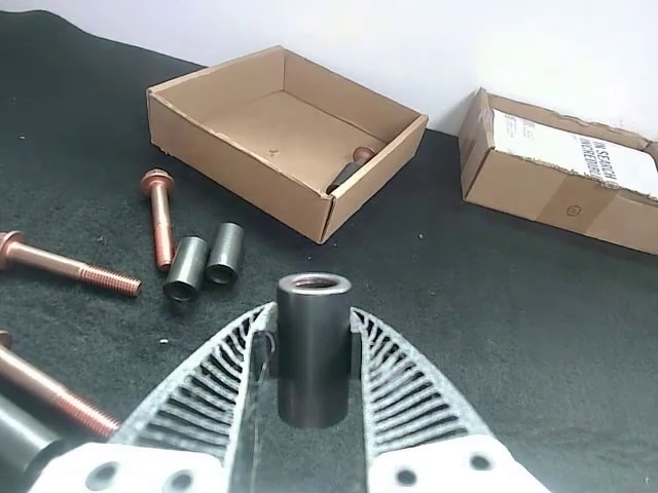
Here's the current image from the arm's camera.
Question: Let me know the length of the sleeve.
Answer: approximately 4.0 centimetres

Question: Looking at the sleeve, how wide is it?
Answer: approximately 2.0 centimetres

